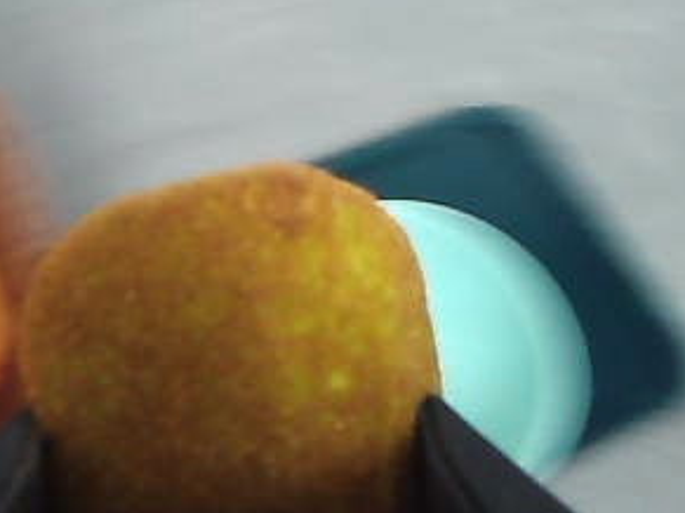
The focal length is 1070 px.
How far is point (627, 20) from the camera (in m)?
0.580
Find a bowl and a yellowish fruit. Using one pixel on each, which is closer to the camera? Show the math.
Bowl: at (514, 340), depth: about 46.6 cm
Yellowish fruit: at (234, 434), depth: about 10.5 cm
Compare the depths: 10.5 < 46.6
Answer: yellowish fruit
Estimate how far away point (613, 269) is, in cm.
49.4
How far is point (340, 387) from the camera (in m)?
0.108
